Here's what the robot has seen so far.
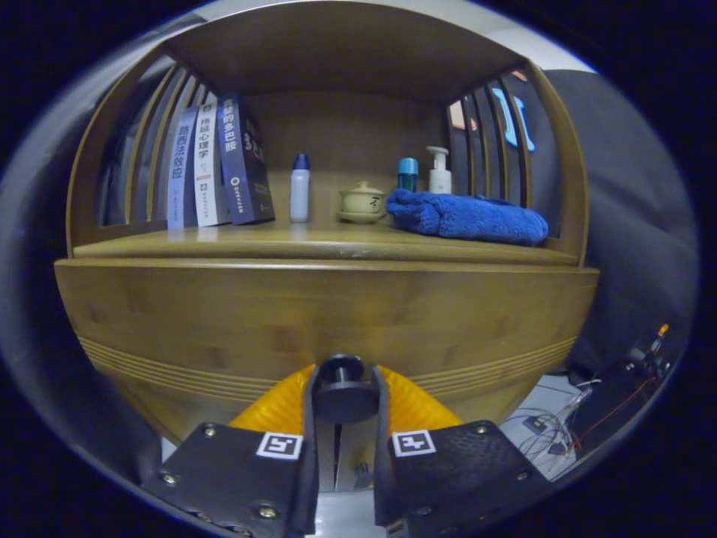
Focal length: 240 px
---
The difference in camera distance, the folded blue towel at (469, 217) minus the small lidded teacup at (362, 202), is -6.4 in.
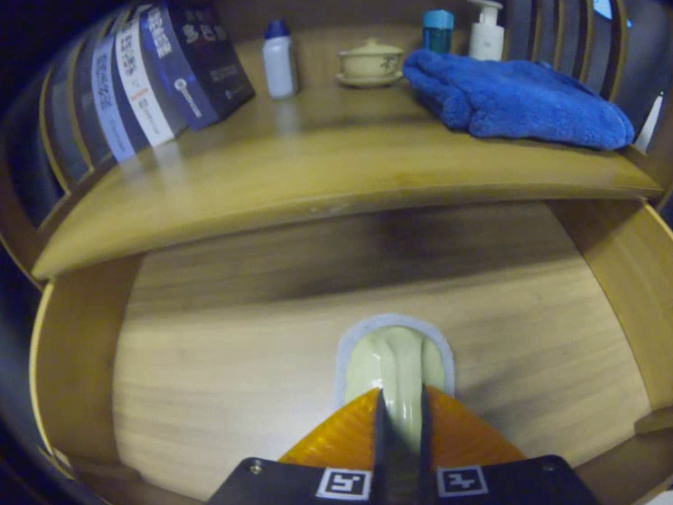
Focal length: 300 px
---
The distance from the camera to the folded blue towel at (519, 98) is 5.8 in.
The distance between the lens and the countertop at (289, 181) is 6.6 in.
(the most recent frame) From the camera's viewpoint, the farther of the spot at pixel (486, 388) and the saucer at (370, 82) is the saucer at (370, 82).
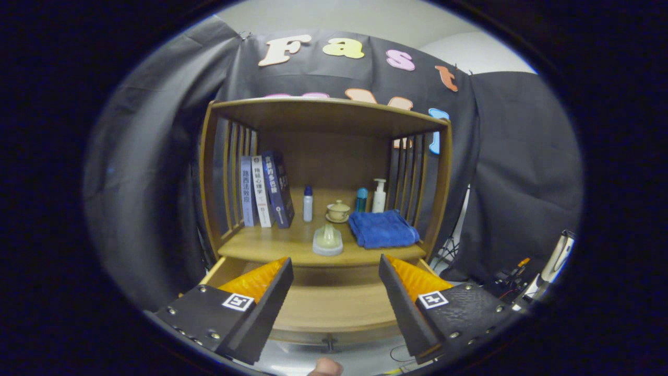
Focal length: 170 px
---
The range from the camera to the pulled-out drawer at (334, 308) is 12.4 in.
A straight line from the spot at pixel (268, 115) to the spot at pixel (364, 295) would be 22.5 in long.
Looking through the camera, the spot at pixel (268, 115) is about 13.9 in away.
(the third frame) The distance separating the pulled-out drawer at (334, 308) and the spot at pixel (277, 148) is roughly 24.4 in.
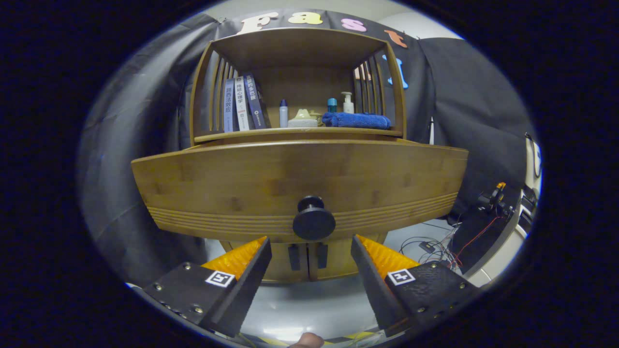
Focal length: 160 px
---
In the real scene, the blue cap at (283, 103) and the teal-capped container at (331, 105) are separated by 7.3 in, point to point.
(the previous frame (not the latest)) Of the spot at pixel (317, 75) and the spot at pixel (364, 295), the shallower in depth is the spot at pixel (364, 295).
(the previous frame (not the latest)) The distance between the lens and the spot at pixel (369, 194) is 27.1 in.
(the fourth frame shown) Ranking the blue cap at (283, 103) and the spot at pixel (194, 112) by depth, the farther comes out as the blue cap at (283, 103).
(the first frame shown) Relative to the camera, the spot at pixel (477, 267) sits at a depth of 6.5 in.
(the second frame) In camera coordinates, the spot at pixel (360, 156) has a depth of 7.1 in.
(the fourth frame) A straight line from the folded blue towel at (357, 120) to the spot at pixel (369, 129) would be 2.0 in long.
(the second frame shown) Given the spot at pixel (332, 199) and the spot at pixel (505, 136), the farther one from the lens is the spot at pixel (505, 136).
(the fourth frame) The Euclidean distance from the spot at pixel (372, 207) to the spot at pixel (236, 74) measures 30.8 in.
